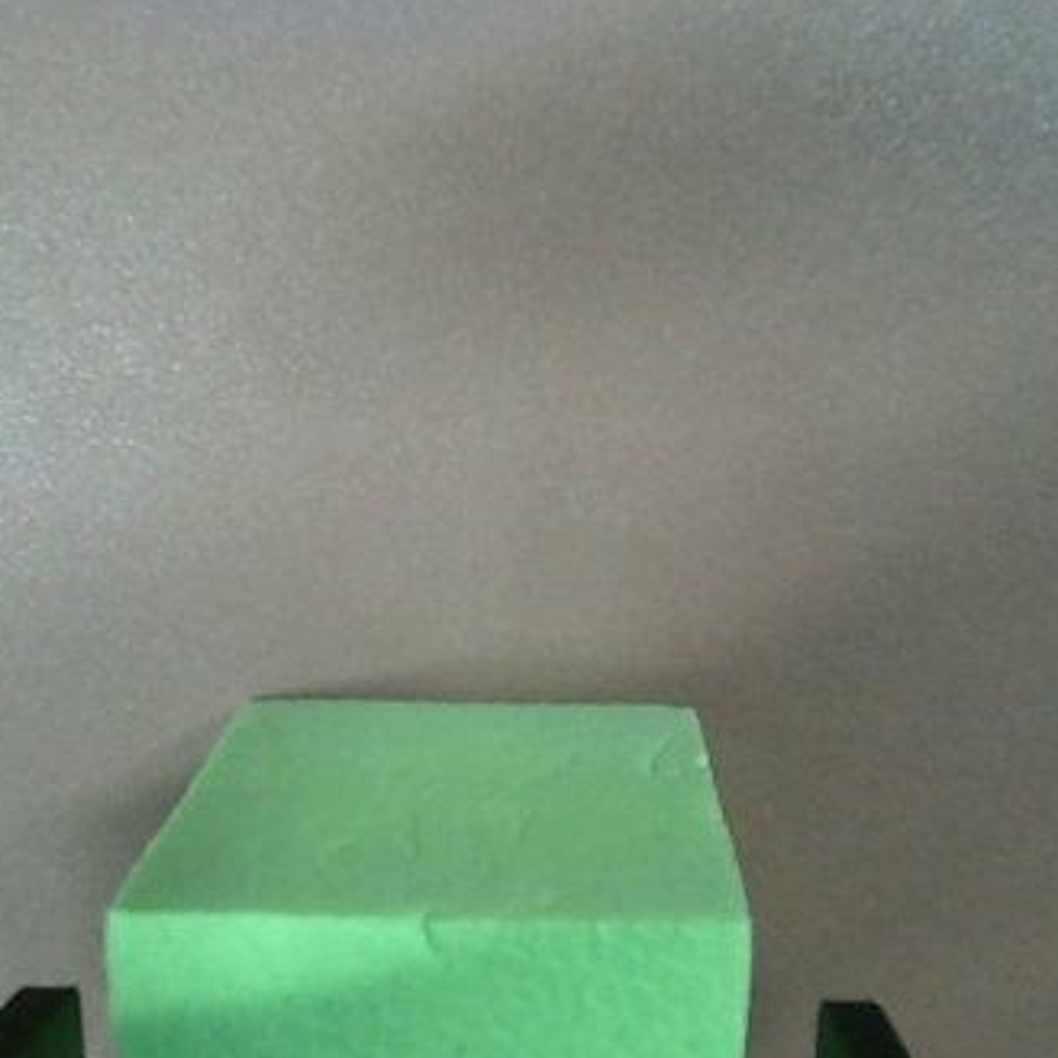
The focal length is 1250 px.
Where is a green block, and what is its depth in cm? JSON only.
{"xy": [430, 946], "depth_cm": 11.4}
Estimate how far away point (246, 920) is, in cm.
11.3
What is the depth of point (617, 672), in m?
0.169
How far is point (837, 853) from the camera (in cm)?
17.6
